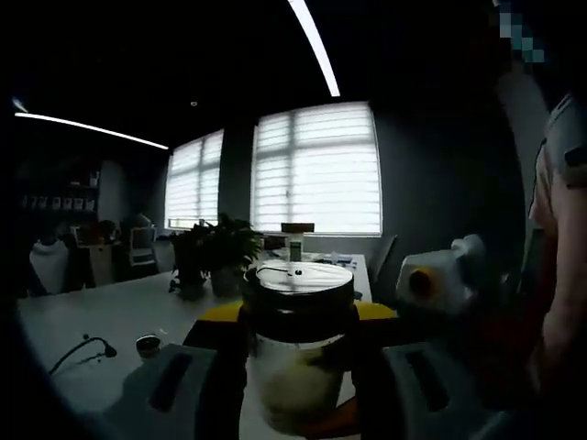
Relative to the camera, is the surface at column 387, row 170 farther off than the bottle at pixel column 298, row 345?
Yes

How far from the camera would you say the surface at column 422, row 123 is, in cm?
About 179.0 cm from the camera.

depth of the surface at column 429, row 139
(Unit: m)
Somewhere near 1.757 m.

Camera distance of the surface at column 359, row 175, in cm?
I'd say 222.2 cm.

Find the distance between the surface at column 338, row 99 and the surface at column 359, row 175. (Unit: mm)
roughly 1128 mm

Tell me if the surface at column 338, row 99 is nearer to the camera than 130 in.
Yes

